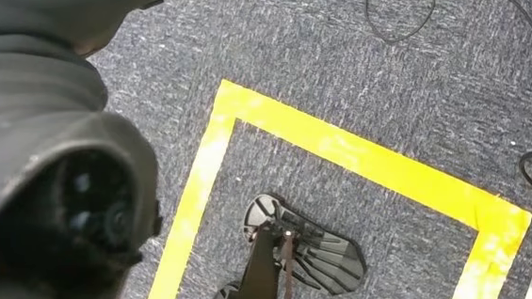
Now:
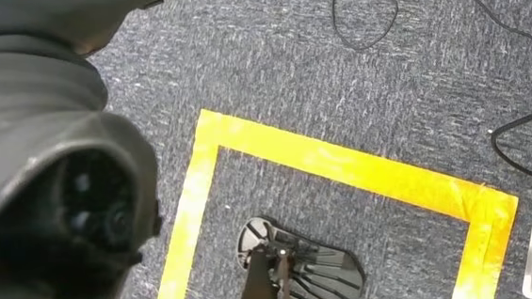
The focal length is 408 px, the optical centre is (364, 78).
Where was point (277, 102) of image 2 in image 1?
[299, 82]
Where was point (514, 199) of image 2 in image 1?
[528, 215]
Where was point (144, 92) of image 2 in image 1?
[168, 54]
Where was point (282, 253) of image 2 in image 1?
[288, 234]
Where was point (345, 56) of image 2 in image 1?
[373, 46]
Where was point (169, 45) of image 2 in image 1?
[197, 10]
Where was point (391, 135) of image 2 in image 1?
[410, 133]
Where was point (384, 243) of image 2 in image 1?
[389, 238]
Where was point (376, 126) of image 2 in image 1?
[396, 121]
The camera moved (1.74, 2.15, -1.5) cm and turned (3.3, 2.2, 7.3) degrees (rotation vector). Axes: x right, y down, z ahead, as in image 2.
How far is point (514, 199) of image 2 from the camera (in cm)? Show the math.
Same point in image 1: (528, 215)
Lens distortion: small
With the camera's turn undone = (528, 215) rotated by (-3.3, -2.2, -7.3) degrees = (531, 218)
Disparity in y = 218 − 199 = 19 px
Pixels from centre = 218 − 78 = 140 px
Depth = (focal length × move down − pixels from centre × move ahead) ÷ disparity = (408 × 2.15 − 140 × (-1.5)) ÷ 19 = (877.2 − (-210)) ÷ 19 = 1087.2 ÷ 19 = 57.2 cm
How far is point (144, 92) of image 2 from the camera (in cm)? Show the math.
Same point in image 1: (168, 54)
Lens distortion: small
With the camera's turn undone = (168, 54) rotated by (-3.3, -2.2, -7.3) degrees = (148, 104)
Disparity in y = 104 − 92 = 12 px
Pixels from centre = 104 − 78 = 26 px
Depth = (focal length × move down − pixels from centre × move ahead) ÷ disparity = (408 × 2.15 − 26 × (-1.5)) ÷ 12 = (877.2 − (-39)) ÷ 12 = 916.2 ÷ 12 = 76.4 cm
